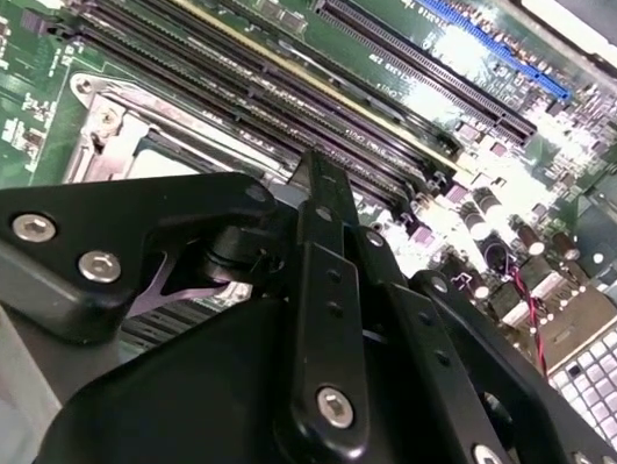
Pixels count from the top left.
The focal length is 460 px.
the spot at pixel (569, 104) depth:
6.7 inches.
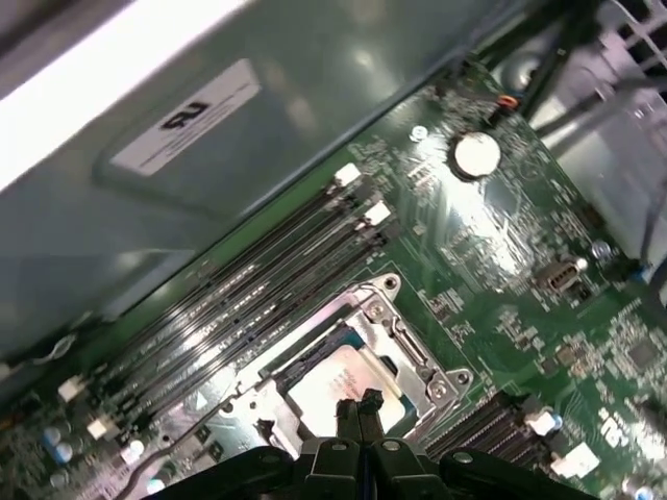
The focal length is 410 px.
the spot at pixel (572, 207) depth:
7.6 inches.
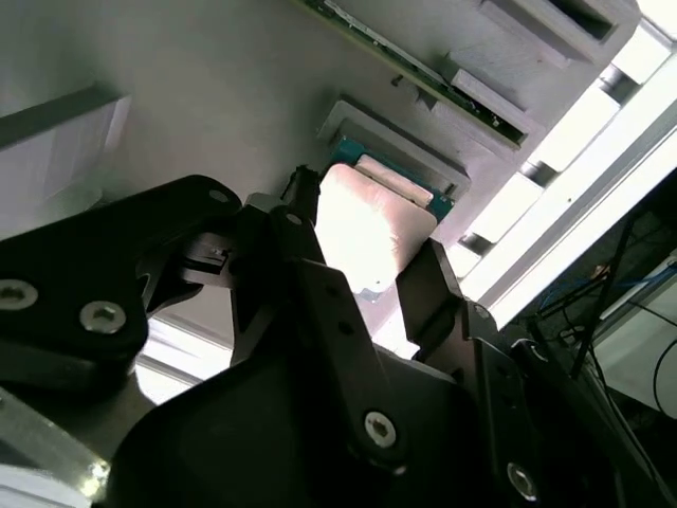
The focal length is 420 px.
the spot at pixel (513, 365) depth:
3.9 inches.
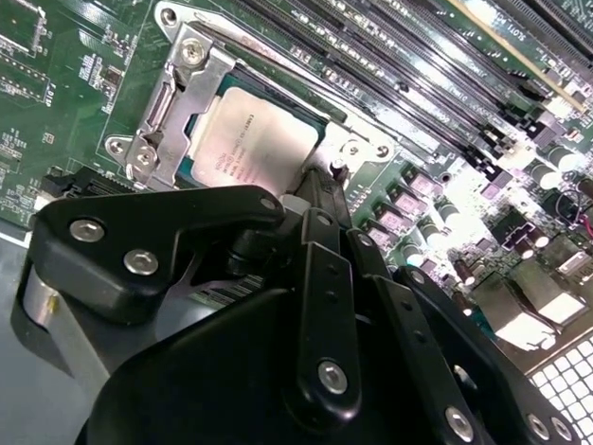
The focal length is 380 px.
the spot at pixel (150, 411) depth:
2.1 inches.
